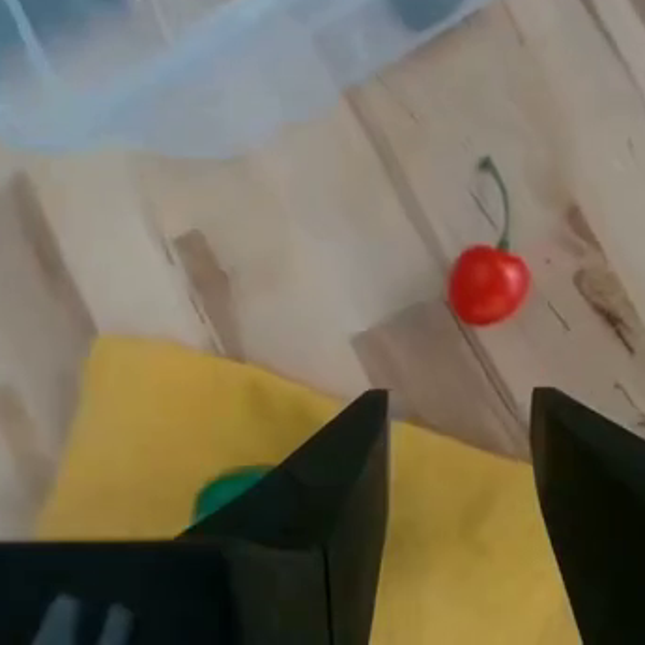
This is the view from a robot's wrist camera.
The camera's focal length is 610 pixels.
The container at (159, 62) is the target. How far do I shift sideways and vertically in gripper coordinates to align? left: 6.5 cm and up: 6.0 cm
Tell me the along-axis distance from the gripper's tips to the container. around 4.8 cm
